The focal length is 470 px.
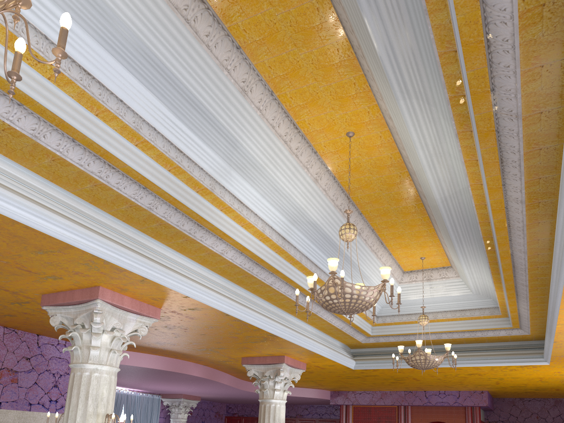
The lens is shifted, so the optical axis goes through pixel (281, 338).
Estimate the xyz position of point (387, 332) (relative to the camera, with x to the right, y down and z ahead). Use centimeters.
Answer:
(229, -12, 1025)

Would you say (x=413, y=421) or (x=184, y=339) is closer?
(x=184, y=339)

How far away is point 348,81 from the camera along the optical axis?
449cm

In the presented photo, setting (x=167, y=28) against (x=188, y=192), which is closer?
(x=167, y=28)

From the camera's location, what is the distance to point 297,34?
13.1ft

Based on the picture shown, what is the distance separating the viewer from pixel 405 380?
12.7 meters

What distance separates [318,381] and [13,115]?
11173mm

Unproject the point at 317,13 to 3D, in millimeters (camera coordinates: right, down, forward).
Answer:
(285, -2603, 3780)

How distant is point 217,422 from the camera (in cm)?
2021

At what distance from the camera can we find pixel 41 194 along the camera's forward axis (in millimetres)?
4183

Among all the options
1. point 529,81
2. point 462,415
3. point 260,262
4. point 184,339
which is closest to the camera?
point 529,81

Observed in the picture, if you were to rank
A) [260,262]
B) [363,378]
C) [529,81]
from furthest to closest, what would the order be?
[363,378], [260,262], [529,81]

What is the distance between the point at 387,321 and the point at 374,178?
4.50 m

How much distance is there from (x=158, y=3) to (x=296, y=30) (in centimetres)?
114

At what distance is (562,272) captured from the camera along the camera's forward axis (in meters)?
4.49

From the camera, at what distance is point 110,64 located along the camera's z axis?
367 centimetres

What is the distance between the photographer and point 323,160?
18.9 feet

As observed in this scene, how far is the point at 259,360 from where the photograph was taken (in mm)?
9908

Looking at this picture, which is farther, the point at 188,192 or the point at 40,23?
the point at 188,192

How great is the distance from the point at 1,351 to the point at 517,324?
9.27m

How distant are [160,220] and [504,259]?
4.16 meters

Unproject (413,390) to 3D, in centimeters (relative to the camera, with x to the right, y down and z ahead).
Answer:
(412, 163, 1479)

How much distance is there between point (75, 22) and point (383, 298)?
7256mm
